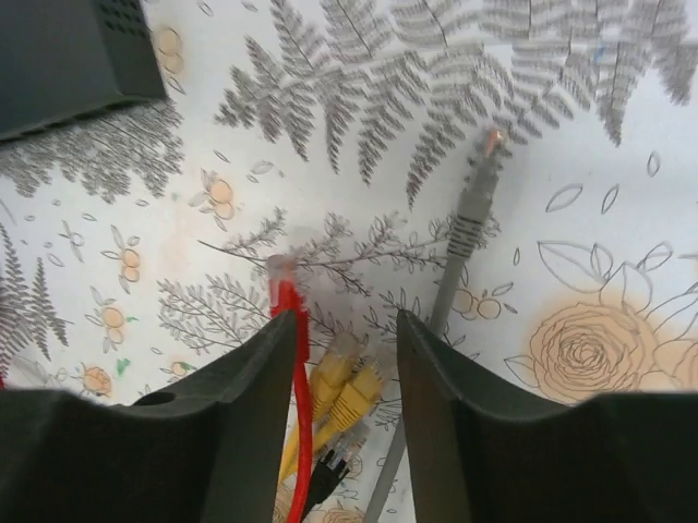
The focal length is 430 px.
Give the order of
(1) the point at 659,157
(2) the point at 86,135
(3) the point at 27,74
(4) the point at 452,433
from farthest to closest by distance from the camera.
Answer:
(2) the point at 86,135
(3) the point at 27,74
(1) the point at 659,157
(4) the point at 452,433

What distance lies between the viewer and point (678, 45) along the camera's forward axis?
120 mm

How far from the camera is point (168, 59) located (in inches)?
6.50

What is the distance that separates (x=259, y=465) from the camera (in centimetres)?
9.3

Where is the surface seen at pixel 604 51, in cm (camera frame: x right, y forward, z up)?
(7.5, 12.5, 6.3)

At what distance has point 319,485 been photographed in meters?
0.184

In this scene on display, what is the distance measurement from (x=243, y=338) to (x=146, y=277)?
0.055m

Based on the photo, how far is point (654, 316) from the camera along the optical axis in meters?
0.141

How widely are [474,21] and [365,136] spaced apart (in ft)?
0.161

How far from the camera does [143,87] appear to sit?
161 mm

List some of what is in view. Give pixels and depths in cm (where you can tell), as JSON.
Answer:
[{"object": "grey cable", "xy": [464, 233]}, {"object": "red plug", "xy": [281, 274], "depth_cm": 17.8}]

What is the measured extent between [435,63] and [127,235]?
15.1 cm

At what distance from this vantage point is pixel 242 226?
17.6 centimetres

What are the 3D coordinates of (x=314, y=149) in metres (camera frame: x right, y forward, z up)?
(-0.013, 0.159, 0.043)

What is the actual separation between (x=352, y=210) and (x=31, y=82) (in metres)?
0.129

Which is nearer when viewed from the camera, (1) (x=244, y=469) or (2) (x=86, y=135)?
(1) (x=244, y=469)

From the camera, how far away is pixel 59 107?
15.9 cm

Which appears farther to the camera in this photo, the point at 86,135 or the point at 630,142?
the point at 86,135
